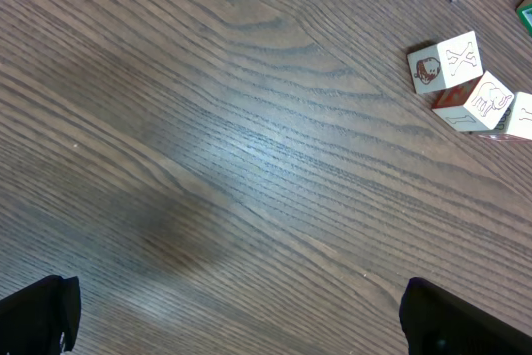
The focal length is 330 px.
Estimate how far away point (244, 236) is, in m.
0.23
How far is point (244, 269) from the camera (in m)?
0.24
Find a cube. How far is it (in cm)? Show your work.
Pixel: (445, 65)
Edge pixels: (438, 43), (453, 85)
Apparent size = sqrt((453 - 438)^2 + (85 - 43)^2) = 45 px
Real size ≈ 3.0 cm
Depth = focal length * real size / apparent size = 330 * 3.0 / 45 = 22.0 cm
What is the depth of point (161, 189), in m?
0.22
